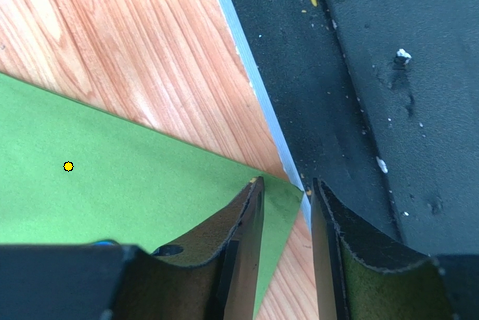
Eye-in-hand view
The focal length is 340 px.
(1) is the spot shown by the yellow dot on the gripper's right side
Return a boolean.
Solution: False
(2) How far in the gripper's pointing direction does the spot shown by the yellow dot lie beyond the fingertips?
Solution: 1.7 cm
